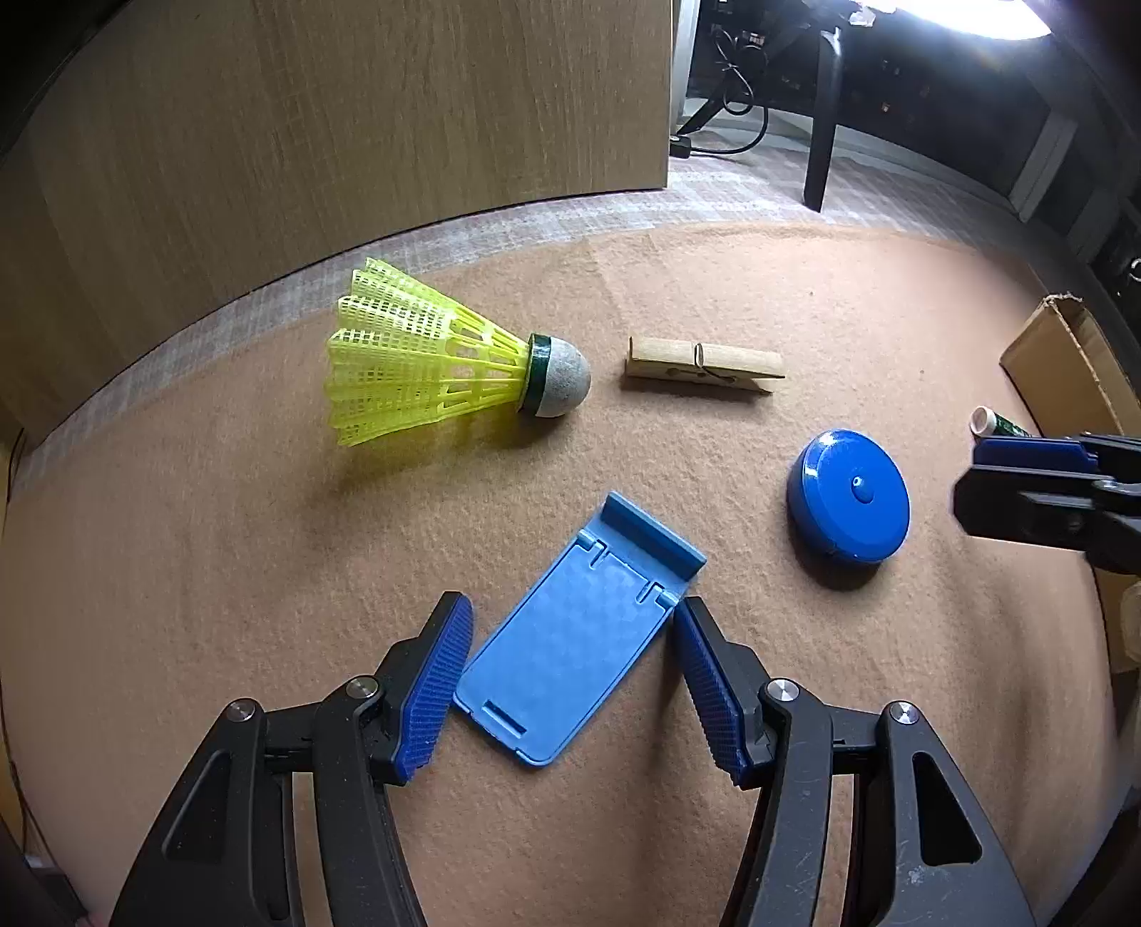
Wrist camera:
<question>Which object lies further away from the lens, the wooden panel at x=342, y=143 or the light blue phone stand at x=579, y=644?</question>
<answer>My answer is the wooden panel.</answer>
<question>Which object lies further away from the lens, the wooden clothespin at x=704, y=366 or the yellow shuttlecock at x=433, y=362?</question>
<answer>My answer is the wooden clothespin.</answer>
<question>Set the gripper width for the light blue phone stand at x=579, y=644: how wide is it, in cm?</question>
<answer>It's about 3.6 centimetres across.</answer>
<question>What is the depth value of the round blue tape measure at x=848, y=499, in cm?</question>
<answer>12.6 centimetres from the camera.</answer>
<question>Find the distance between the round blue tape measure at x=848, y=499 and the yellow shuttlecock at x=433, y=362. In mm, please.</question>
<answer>roughly 137 millimetres</answer>
